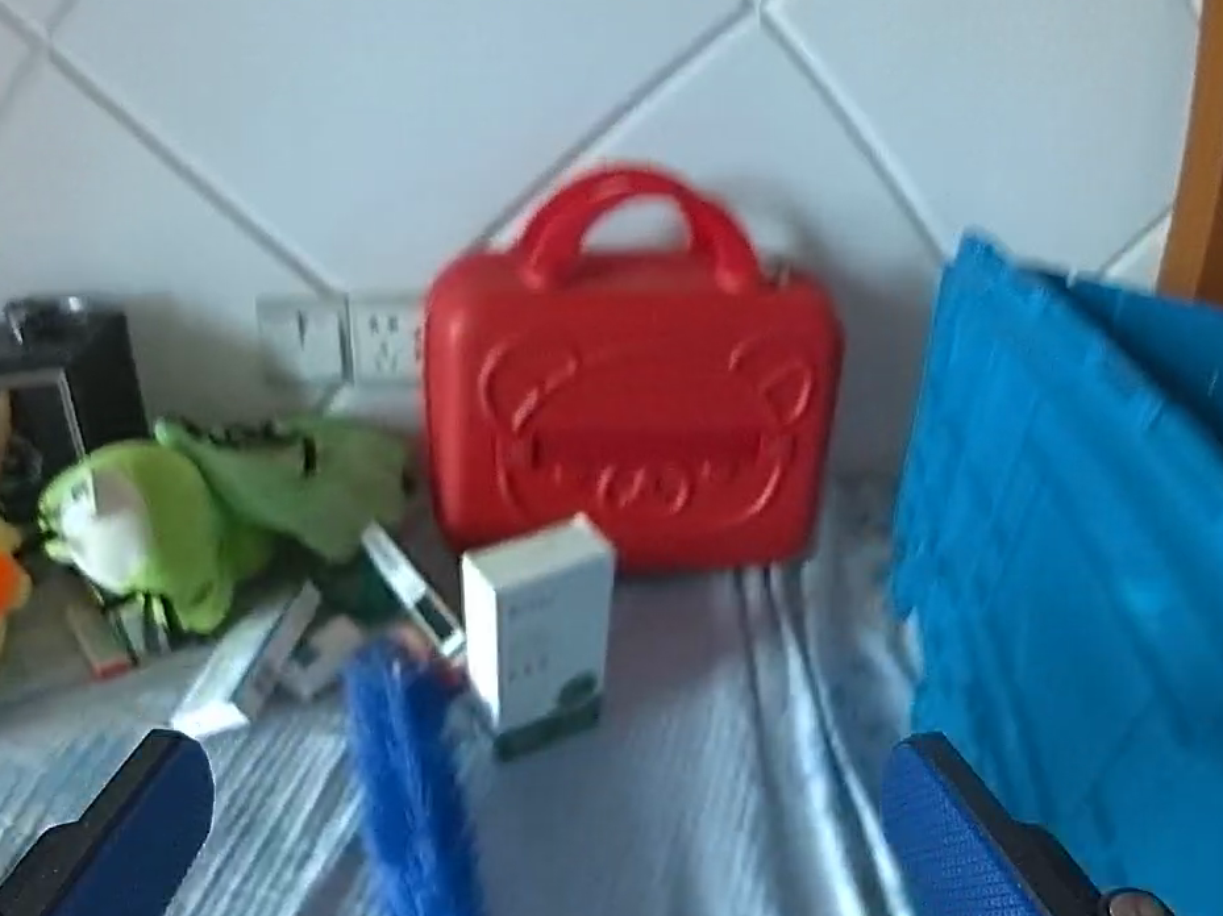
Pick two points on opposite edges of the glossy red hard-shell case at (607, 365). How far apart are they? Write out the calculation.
Actual span ≈ 28.4 cm
Edge pixels: (422, 340), (836, 398)
Apparent span = √((836 - 422)² + (398 - 340)²) = 418 px
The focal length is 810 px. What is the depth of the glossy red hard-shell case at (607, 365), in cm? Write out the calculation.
Distance from the camera = focal length × actual span / apparent span = 810 × 28.4 / 418 = 55.0 cm
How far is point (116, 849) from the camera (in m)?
0.079
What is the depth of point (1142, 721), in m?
0.180
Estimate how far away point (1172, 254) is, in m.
0.569
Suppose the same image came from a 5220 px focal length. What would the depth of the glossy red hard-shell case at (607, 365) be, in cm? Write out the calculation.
Distance from the camera = focal length × actual span / apparent span = 5220 × 28.4 / 418 = 354.7 cm
